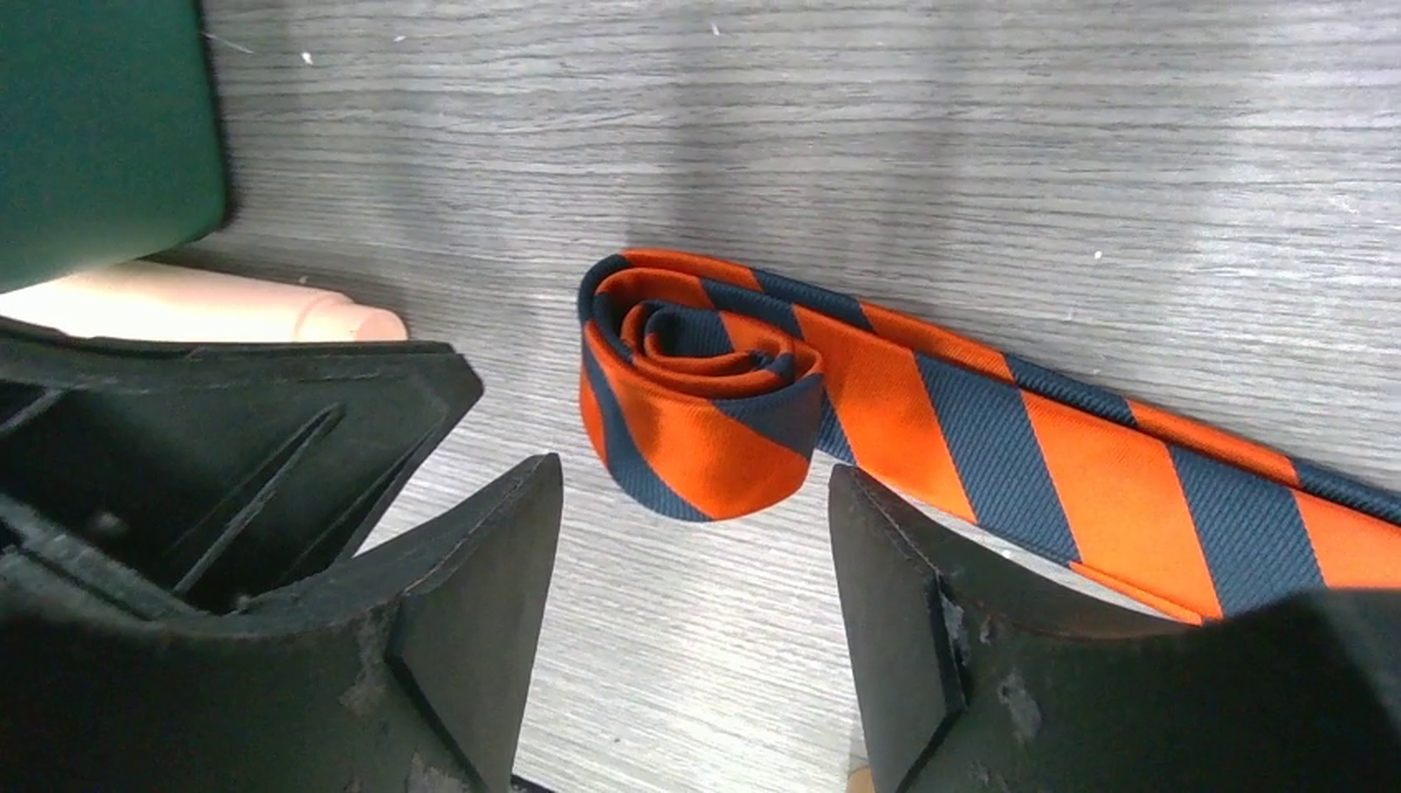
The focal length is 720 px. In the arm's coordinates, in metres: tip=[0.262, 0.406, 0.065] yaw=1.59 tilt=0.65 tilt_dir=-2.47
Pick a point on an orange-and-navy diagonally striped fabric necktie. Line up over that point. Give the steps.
Orange-and-navy diagonally striped fabric necktie: pixel (750, 370)
Where the gripper would land: (702, 466)
Error right in the picture ≈ 0.003 m
Error up in the picture ≈ 0.016 m
Picture right, in the arm's axes = (cos(yaw), sin(yaw)) = (cos(1.59), sin(1.59)) = (-0.019, 1.000)
Picture up, in the arm's axes = (-sin(yaw), cos(yaw)) = (-1.000, -0.019)
Move = error right × picture right + error up × picture up = 0.003 × (-0.019, 1.000) + 0.016 × (-1.000, -0.019) = (-0.016, 0.003) m
New position = tip + move = (0.262, 0.406) + (-0.016, 0.003) = (0.246, 0.409) m
Distance to move = √((-0.016)² + 0.003²) = 0.016 m
Lined up before the move (within 0.02 m)? 0.016 < 0.02, so yes
